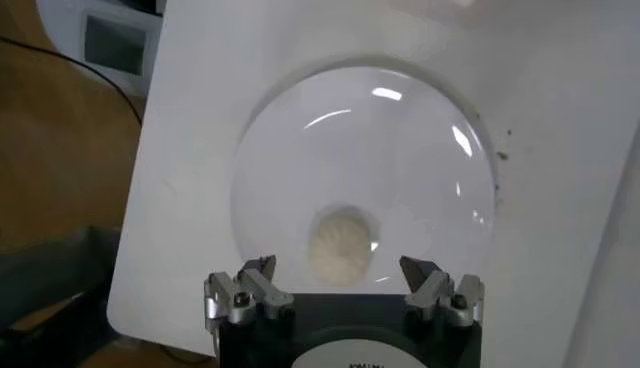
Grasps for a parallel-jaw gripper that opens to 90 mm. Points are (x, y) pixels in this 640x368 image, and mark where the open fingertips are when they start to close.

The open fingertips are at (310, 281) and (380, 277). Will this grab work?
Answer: No

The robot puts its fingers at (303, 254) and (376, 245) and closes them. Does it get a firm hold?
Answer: Yes

